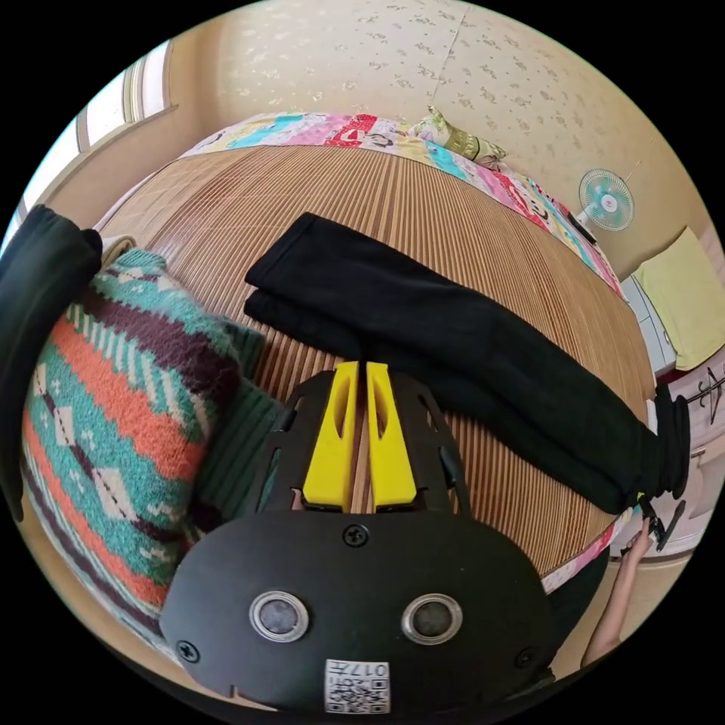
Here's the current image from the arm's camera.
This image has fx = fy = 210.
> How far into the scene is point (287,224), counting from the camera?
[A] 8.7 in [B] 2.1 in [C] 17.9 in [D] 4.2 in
A
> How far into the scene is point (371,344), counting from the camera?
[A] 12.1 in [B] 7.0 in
B
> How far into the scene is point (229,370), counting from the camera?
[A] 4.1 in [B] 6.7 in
A
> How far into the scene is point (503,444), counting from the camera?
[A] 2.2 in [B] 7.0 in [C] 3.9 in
B
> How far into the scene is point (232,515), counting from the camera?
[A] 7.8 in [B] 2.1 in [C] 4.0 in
C
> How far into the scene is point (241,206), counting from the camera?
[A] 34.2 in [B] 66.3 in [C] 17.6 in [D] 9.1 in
D
